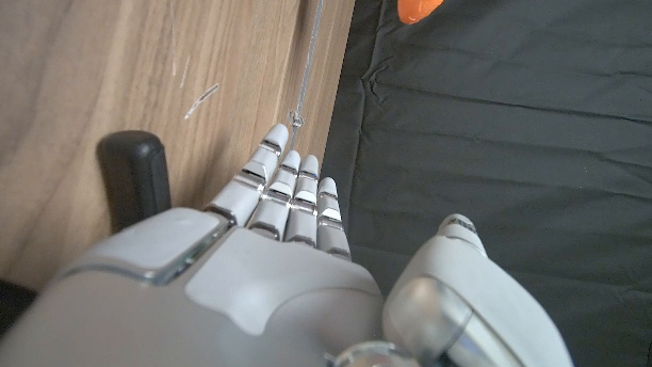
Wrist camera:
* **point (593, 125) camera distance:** 21.6 in
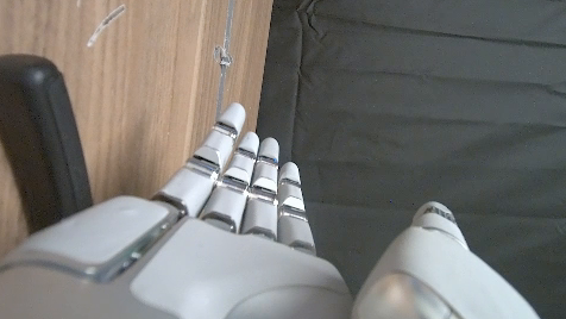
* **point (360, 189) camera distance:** 24.4 in
